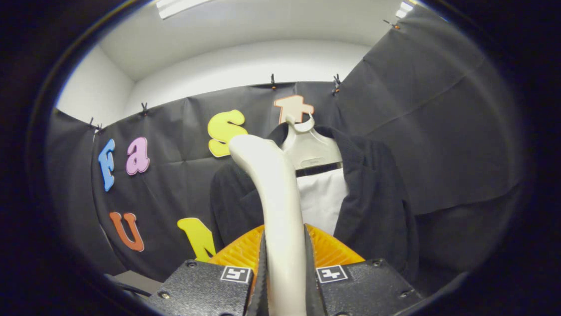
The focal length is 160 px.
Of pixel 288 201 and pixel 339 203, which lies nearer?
pixel 288 201

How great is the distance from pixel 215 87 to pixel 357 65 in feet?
2.347

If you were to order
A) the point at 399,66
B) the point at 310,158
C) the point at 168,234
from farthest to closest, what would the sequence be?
the point at 168,234 > the point at 399,66 > the point at 310,158

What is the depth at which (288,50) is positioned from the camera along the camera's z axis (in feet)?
2.876

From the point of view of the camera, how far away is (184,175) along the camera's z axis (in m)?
0.573

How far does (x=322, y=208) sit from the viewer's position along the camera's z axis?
0.237m

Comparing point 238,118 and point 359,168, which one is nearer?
point 359,168

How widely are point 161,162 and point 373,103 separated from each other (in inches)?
36.19

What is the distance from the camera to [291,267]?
8.2cm

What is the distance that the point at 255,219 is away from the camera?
0.218 metres

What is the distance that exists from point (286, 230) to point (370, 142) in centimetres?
26.3

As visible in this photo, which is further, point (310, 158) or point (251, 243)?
point (310, 158)

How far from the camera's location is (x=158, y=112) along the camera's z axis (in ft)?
1.989

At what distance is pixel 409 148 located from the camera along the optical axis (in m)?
0.380

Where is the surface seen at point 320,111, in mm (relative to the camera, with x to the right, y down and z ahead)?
(194, -264, 749)

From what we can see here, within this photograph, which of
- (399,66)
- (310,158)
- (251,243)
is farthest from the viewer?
(399,66)

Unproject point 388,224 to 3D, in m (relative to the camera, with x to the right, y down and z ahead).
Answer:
(0.187, 0.132, 0.208)

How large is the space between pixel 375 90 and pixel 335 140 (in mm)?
416

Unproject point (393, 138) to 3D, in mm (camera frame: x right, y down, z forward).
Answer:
(383, -80, 442)

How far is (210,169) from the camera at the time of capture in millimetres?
598

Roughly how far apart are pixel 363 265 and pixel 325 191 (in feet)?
0.633

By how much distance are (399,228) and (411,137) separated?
0.335 metres

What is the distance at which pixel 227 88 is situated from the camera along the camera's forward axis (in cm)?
70.5
